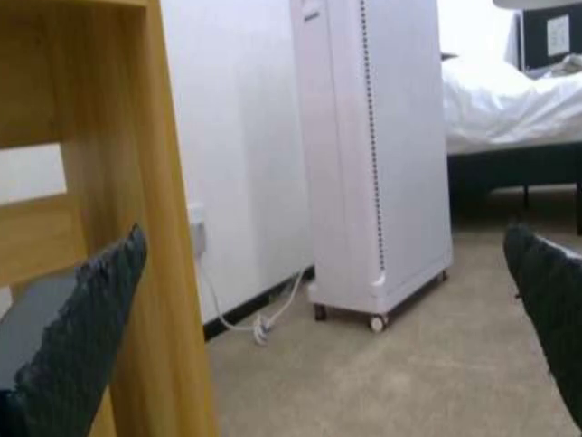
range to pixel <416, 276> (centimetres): 156
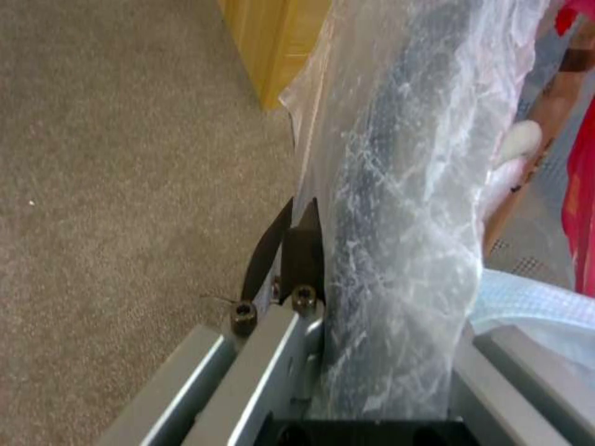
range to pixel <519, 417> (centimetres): 7
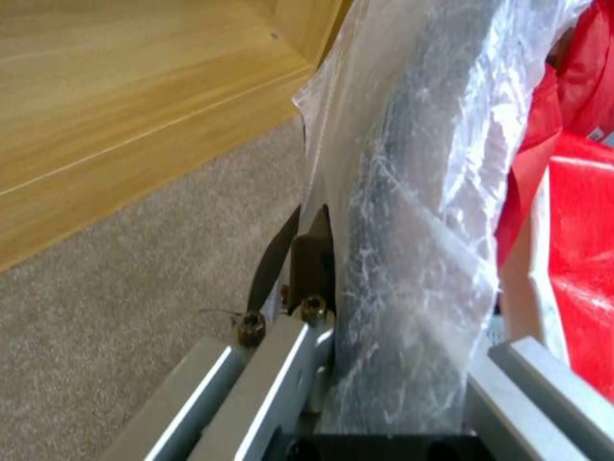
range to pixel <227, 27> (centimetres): 53
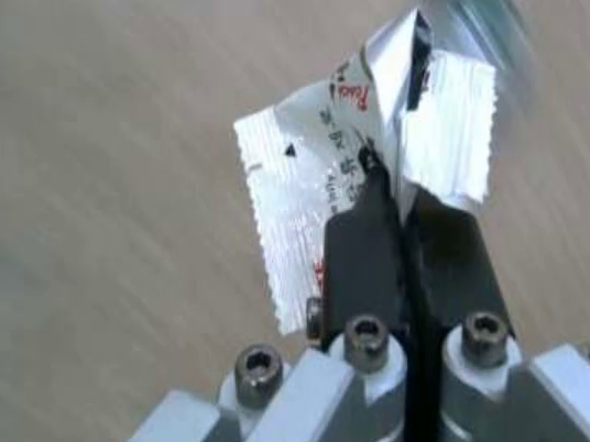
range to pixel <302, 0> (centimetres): 44
